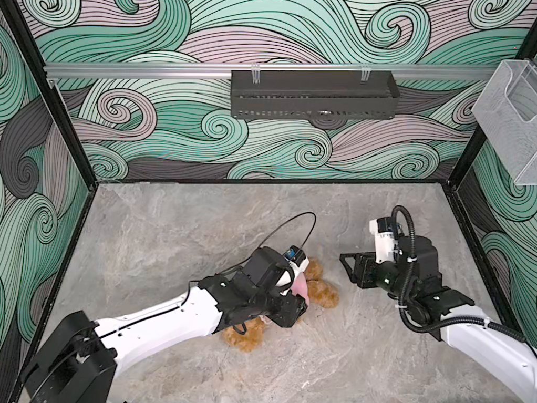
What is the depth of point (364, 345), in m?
0.89
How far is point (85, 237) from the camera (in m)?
1.11
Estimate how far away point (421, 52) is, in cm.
94.7
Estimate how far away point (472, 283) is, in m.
1.00
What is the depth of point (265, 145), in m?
1.17
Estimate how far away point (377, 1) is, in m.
0.86
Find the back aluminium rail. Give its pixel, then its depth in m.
(50, 70), 0.960 m
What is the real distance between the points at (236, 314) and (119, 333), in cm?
18.7
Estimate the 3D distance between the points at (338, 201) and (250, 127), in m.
0.35
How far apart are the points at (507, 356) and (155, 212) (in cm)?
93.2
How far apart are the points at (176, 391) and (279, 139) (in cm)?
73.1
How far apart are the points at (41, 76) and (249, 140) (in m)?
0.57
